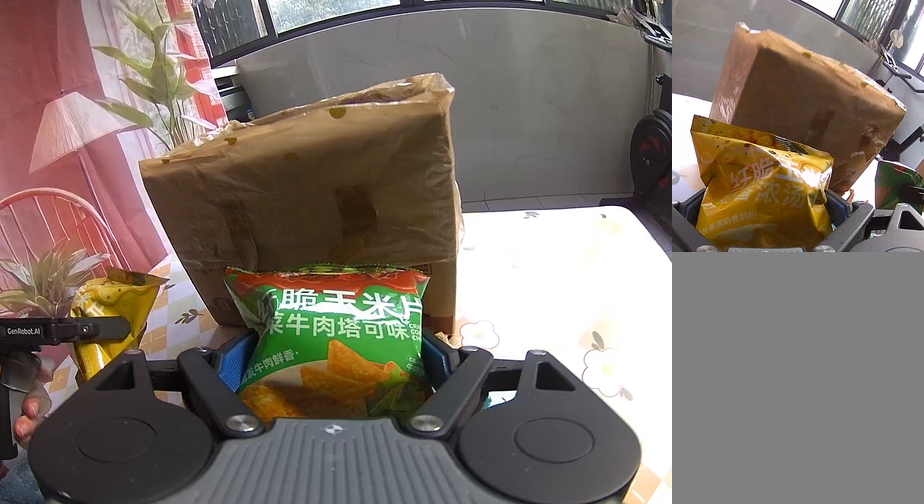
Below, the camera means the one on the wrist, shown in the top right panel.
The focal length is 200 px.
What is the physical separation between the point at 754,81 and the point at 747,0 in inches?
52.36

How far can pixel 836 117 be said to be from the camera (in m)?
0.275

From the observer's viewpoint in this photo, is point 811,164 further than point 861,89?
No

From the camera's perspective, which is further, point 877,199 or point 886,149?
point 886,149

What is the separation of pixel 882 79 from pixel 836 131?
5.712 ft

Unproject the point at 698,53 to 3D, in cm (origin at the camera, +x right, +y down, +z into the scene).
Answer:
(-68.9, -53.9, 123.8)

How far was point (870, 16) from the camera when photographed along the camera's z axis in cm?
193.7

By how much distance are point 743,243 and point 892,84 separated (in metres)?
2.049

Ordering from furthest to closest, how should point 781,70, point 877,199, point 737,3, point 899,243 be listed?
1. point 737,3
2. point 877,199
3. point 781,70
4. point 899,243

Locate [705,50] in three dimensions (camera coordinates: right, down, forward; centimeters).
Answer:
(-63.9, -55.7, 125.8)

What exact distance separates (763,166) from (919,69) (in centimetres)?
223.0

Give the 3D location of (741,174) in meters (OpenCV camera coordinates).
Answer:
(-0.030, 0.026, 0.101)

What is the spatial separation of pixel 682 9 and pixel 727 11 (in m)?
0.321

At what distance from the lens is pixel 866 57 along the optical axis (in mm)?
1965

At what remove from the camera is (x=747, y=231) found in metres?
0.084

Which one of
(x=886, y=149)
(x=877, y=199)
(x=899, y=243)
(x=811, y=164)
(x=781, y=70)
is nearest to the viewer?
(x=899, y=243)

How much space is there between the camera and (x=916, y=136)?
54.22 inches

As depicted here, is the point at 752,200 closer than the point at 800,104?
Yes

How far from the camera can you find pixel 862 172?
0.400 m

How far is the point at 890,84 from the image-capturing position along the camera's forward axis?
1785 mm

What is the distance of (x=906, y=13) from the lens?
6.169 ft

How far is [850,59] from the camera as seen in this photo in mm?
1894

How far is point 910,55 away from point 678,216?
2389mm
